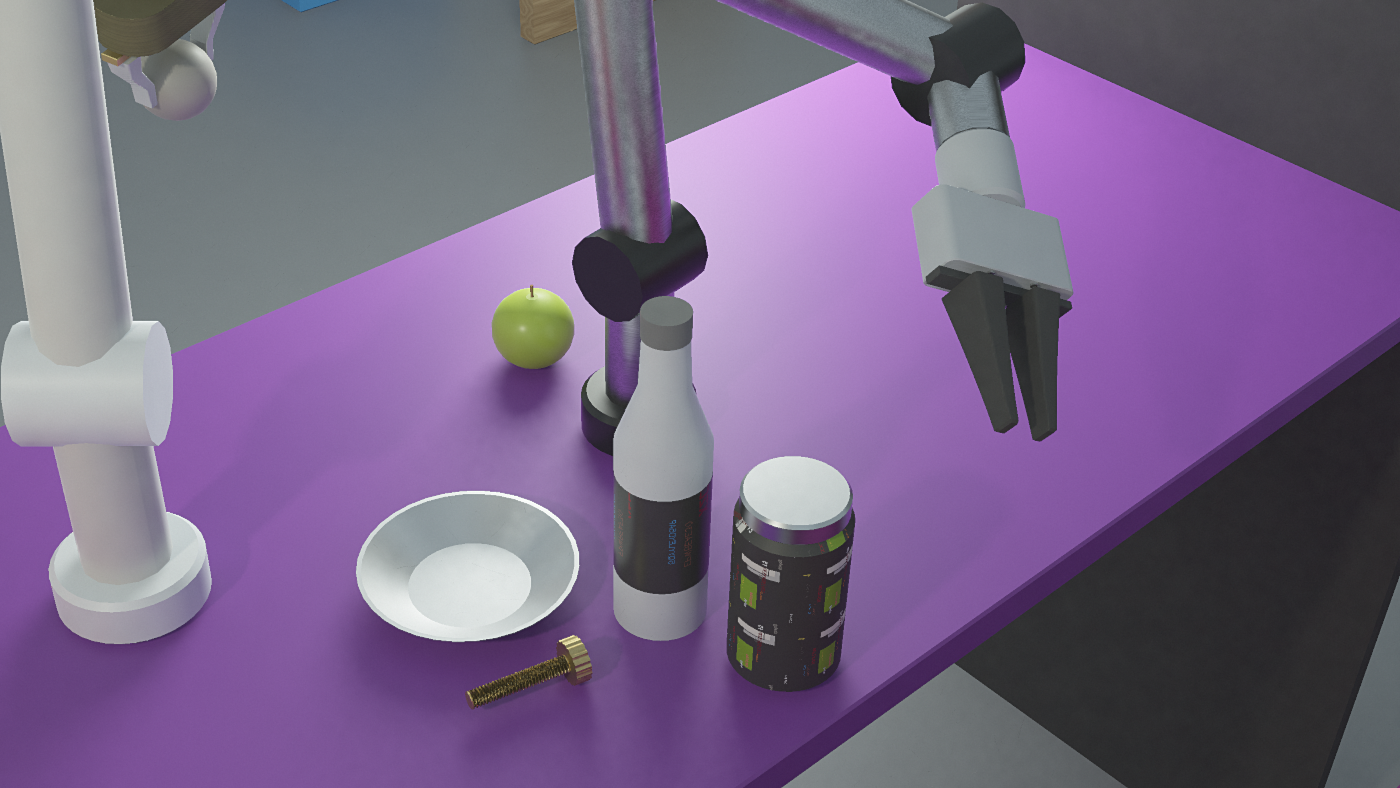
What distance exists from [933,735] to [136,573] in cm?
131.4

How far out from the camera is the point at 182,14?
1.21 metres

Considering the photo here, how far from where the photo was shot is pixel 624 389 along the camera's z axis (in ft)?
4.15

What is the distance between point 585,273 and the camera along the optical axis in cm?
121.7

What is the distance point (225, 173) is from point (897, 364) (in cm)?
213.9

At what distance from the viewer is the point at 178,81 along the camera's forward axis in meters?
1.25

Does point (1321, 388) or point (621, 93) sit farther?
point (1321, 388)

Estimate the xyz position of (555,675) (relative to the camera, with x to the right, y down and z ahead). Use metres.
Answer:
(-0.087, 0.170, 1.099)

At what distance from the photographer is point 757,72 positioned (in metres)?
3.61

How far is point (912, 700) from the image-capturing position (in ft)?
7.46

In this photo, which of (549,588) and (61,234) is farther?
(549,588)

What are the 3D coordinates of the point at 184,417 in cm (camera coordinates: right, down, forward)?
(-37.1, 1.7, 130.9)

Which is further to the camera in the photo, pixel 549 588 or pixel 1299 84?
pixel 1299 84

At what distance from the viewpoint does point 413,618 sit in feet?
3.74

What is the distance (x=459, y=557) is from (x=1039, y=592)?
386 mm

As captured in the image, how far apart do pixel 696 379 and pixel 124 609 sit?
455 millimetres

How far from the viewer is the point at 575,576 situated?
1.16m
